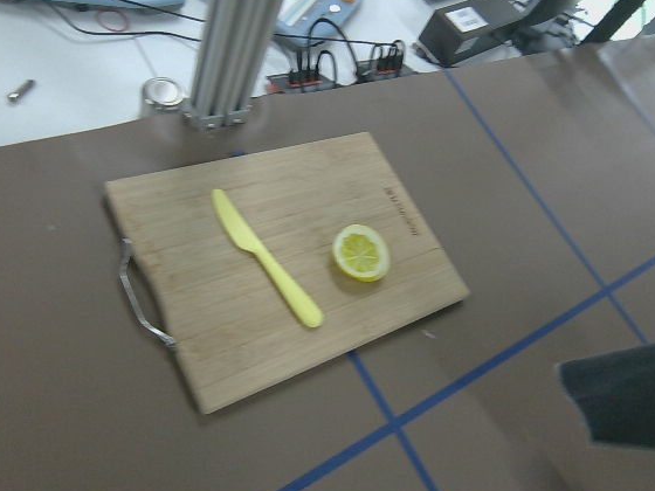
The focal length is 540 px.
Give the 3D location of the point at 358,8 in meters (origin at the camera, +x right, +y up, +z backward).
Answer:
(0.057, 0.437, -1.006)

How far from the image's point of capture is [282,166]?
2.003ft

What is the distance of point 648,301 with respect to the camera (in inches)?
29.58

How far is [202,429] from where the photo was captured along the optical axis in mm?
460

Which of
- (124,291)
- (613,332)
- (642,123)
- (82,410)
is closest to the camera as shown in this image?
(82,410)

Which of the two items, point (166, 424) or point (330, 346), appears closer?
point (166, 424)

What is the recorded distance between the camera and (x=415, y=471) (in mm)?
512

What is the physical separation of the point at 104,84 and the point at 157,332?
1.217 feet

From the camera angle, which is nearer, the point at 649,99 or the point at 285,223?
the point at 285,223

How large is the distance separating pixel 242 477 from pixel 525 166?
23.04 inches

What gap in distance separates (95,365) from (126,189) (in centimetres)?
17.0

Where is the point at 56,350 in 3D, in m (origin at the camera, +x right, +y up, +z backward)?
(-0.224, -0.087, -0.448)

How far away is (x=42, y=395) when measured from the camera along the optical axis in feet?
1.40

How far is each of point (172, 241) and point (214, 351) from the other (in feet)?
0.38

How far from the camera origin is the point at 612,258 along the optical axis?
76.8 cm

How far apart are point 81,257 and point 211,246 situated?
11.7 centimetres

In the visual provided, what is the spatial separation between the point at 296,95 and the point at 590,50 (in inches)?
26.30

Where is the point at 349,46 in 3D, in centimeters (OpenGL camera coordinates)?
(3.5, 32.5, -89.0)

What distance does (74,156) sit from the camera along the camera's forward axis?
53.8 centimetres

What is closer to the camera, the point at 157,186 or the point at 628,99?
the point at 157,186

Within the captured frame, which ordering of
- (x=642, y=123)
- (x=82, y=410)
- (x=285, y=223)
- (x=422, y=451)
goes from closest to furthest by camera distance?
(x=82, y=410) < (x=422, y=451) < (x=285, y=223) < (x=642, y=123)

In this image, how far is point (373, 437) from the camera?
0.51m

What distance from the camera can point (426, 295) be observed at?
59.9 centimetres
